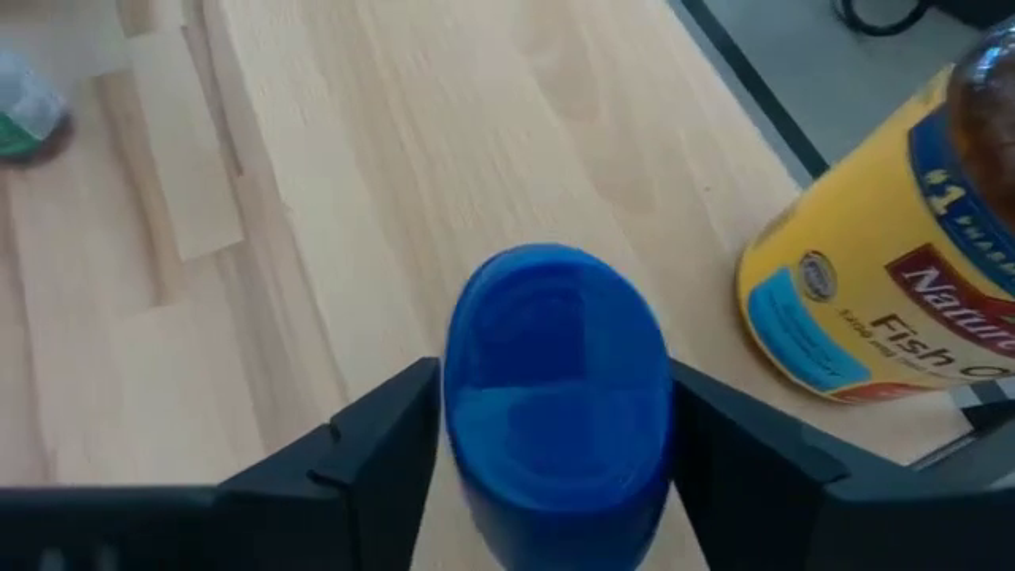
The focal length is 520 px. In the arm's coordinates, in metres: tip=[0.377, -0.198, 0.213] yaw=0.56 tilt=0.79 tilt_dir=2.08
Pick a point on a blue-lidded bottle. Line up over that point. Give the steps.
Blue-lidded bottle: pixel (554, 395)
Where the gripper would land: (552, 375)
Offset right in the picture: about -0.004 m
Offset up in the picture: about -0.010 m
Picture right, in the arm's axes = (cos(yaw), sin(yaw)) = (cos(0.56), sin(0.56)) = (0.847, 0.531)
Picture up, in the arm's axes = (-sin(yaw), cos(yaw)) = (-0.531, 0.847)
Move = offset right * picture right + offset up * picture up = -0.004 * (0.847, 0.531) + (-0.010) * (-0.531, 0.847) = (0.002, -0.011) m
Target = tip + move = (0.377, -0.198) + (0.002, -0.011) = (0.379, -0.209) m
Distance to move = sqrt(0.002^2 + (-0.011)^2) = 0.011 m
Already lined up (within 0.02 m)? 0.011 < 0.02, so yes
